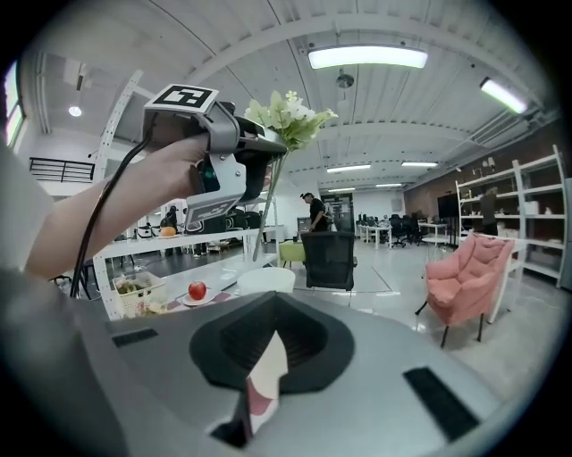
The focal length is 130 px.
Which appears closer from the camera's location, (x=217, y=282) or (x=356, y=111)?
(x=217, y=282)

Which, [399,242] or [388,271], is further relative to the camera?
[399,242]

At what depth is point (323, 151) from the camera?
3.12 m

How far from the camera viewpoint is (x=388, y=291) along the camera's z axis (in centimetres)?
153.7

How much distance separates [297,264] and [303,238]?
230.3cm

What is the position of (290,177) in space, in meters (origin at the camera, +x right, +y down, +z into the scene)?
(0.467, -1.898, 4.854)

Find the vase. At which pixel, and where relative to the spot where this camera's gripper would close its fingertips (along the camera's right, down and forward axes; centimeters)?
[265,278], offset (-1.0, 1.5, 6.5)

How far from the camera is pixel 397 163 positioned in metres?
3.41

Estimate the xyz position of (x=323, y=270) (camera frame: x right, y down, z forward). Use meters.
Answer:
(0.457, 0.434, 1.279)

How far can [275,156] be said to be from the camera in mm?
197

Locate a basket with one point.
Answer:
(125, 303)

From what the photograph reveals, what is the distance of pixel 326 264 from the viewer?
1.26 metres

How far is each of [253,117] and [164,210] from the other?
662.9 cm

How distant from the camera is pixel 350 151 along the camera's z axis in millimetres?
3057

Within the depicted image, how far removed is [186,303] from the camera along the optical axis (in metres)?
0.46

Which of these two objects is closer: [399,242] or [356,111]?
[356,111]

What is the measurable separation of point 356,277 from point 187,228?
263.5 centimetres

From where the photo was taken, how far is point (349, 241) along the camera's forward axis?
42.87 inches

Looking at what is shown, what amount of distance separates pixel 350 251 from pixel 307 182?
4.46m
